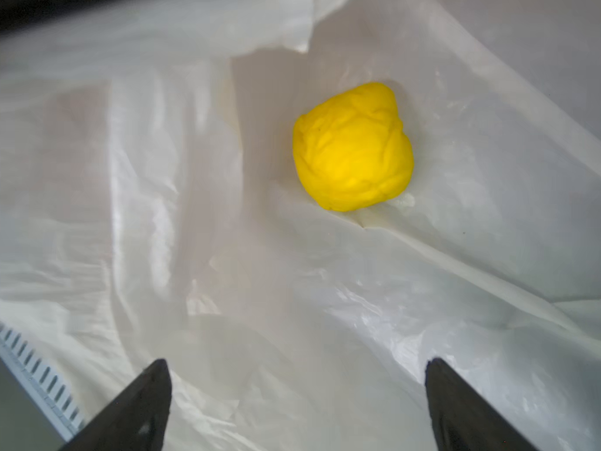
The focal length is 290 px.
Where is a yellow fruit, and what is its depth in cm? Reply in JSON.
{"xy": [352, 146], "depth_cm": 15.0}
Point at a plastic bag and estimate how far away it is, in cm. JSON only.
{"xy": [369, 294], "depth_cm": 20.4}
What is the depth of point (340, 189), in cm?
15.7
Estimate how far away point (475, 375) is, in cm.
18.5
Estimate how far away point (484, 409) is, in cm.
7.1
